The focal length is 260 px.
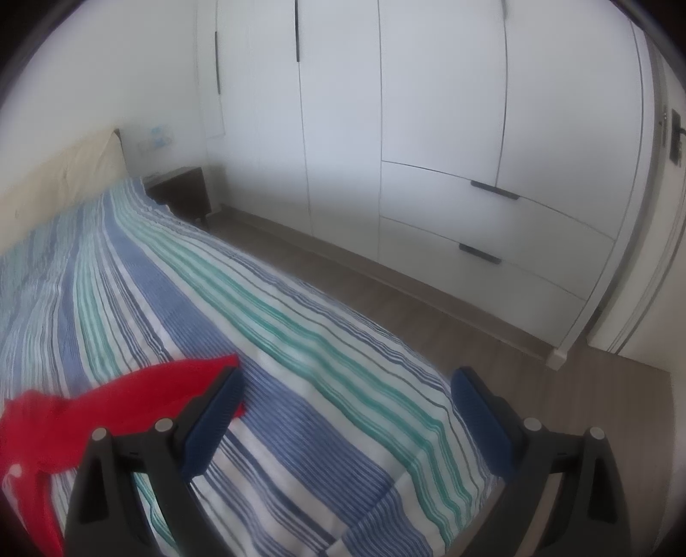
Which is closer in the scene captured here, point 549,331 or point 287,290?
point 287,290

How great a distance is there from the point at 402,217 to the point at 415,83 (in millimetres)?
469

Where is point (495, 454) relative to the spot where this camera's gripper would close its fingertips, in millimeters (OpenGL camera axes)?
(46, -14, 68)

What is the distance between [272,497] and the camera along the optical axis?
148mm

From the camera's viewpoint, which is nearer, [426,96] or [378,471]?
[378,471]

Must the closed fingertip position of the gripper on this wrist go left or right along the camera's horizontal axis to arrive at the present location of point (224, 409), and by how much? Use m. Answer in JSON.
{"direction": "left", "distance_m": 0.044}

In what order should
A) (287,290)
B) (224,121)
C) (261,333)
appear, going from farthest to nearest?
(224,121), (287,290), (261,333)

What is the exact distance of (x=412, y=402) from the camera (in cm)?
21.9

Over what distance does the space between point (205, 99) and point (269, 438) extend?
1976mm

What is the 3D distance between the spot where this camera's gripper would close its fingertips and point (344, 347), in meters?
0.140

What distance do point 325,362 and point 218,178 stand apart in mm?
1838

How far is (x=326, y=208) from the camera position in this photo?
109.8 cm

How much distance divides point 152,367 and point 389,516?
0.276 meters

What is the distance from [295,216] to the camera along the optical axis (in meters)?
1.264

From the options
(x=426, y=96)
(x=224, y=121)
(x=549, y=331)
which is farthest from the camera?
(x=224, y=121)

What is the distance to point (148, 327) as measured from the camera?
0.937 feet

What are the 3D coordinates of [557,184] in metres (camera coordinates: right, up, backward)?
(0.559, 0.286, -0.478)

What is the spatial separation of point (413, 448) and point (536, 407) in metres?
0.763

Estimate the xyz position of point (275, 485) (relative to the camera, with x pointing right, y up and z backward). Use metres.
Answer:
(-0.053, -0.146, -0.156)

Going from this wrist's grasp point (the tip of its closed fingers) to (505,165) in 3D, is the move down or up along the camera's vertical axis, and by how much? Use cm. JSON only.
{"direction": "up", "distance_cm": 38.2}

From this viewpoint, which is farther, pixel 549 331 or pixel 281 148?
pixel 281 148

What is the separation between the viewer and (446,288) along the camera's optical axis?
92.4 cm

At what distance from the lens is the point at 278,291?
0.335 meters

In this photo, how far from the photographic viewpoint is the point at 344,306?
0.335 meters

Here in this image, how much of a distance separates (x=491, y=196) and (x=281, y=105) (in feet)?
3.039

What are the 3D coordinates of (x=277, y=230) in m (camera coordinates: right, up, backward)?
(-0.379, 0.352, -1.433)

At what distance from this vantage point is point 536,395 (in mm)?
662
